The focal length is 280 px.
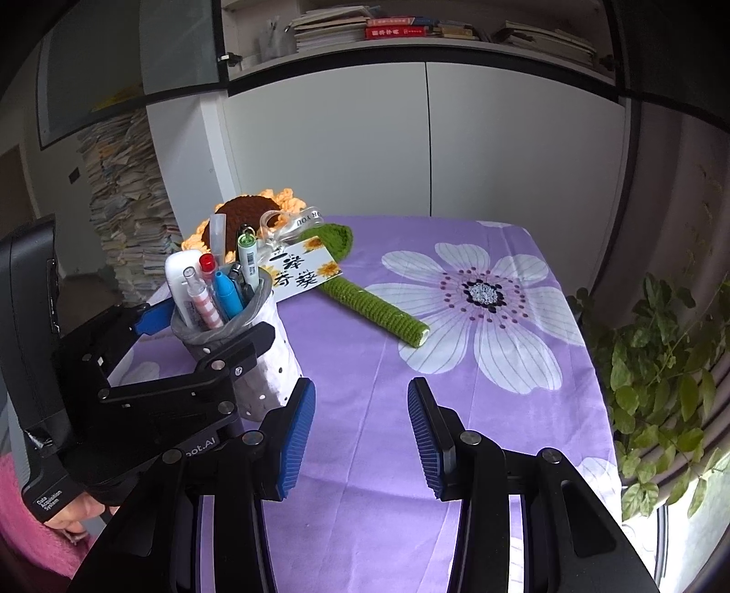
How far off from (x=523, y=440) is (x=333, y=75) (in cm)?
70.6

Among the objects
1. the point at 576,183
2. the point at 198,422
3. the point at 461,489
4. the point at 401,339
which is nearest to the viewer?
the point at 461,489

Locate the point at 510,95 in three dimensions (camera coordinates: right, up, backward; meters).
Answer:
(0.316, 0.463, -0.406)

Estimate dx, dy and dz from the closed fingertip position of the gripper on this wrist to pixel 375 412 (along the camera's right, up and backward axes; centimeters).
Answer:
(0.8, -3.7, -7.0)

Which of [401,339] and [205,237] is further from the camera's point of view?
[205,237]

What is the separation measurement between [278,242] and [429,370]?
235mm

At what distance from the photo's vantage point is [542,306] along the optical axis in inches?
10.41

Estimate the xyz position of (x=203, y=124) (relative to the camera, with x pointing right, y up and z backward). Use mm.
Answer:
(-401, 471, -508)

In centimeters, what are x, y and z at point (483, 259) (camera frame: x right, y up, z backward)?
(15.8, 6.9, -34.0)

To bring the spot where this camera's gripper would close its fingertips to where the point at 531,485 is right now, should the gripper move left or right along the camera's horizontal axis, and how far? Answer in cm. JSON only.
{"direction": "right", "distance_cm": 4.9}

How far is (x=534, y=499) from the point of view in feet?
0.183

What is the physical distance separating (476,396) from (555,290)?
188mm

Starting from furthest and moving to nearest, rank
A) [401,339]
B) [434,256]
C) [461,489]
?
[434,256] > [401,339] > [461,489]

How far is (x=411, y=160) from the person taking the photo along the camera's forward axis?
569 millimetres

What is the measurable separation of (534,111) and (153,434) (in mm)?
746

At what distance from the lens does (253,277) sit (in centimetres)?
14.9

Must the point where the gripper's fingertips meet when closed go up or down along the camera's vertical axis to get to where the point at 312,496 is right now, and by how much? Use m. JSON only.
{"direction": "down", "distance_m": 0.082}

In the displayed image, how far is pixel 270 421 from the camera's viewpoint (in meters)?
0.089

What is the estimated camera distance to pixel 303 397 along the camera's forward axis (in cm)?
10.4

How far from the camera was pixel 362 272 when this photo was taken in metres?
0.341

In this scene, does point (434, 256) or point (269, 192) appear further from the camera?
point (269, 192)

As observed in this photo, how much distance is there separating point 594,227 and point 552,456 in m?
0.785

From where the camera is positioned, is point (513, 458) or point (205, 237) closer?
point (513, 458)

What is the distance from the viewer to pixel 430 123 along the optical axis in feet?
1.648

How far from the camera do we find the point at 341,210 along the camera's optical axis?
27.23 inches

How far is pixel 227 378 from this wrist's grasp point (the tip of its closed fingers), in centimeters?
6.4

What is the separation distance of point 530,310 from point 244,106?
753 millimetres
